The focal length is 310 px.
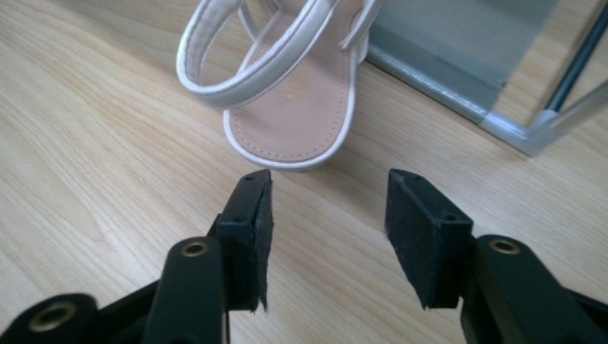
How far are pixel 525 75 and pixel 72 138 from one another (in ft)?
0.948

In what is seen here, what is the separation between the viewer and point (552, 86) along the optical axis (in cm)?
19.3

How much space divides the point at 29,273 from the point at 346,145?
19.1 cm

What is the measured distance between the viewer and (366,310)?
158 mm

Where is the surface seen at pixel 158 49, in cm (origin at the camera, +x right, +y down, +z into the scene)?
(-10.0, -8.4, 21.4)

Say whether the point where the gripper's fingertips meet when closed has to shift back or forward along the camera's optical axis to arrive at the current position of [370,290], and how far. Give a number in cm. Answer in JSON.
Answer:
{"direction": "forward", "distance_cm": 4.9}

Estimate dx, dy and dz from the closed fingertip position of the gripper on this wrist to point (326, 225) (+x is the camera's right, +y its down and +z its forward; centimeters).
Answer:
(0.4, 2.3, 6.0)

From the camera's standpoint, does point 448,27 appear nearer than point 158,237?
No

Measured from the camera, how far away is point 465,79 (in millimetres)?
194

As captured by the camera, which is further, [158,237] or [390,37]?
[390,37]

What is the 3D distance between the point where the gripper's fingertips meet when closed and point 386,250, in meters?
0.075

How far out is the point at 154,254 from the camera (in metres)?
0.171

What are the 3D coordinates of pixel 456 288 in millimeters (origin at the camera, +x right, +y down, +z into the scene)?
(36, 28, 74)

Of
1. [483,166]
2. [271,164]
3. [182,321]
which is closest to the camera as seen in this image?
[182,321]

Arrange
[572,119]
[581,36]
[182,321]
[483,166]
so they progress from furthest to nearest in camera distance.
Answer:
[581,36] > [483,166] > [572,119] > [182,321]

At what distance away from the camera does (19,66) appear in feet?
0.699

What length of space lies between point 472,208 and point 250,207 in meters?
0.143

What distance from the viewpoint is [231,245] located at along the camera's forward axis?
72mm

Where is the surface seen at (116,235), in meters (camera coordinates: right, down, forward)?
(-0.105, 0.036, 0.175)

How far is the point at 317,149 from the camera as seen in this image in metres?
0.116

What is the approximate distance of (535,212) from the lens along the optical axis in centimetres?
17.0

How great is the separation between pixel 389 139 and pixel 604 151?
123 millimetres

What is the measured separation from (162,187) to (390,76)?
0.514ft

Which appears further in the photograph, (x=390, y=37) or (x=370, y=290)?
(x=390, y=37)

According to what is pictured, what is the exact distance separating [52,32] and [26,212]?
13.2 cm

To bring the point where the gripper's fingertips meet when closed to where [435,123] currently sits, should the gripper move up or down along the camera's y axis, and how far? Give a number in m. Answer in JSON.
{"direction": "up", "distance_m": 0.036}

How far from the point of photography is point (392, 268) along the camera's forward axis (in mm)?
164
